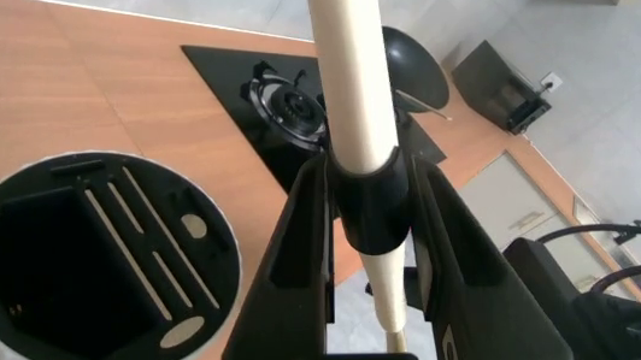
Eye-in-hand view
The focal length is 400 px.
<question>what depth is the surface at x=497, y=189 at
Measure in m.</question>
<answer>1.512 meters</answer>
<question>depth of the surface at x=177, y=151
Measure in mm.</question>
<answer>572 millimeters</answer>
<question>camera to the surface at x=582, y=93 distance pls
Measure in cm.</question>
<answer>155.6 centimeters</answer>
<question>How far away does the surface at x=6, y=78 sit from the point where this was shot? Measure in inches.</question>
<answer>18.4 inches</answer>
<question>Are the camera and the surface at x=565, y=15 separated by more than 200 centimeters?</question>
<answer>No</answer>
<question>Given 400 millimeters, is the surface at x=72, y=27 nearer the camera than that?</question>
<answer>No</answer>
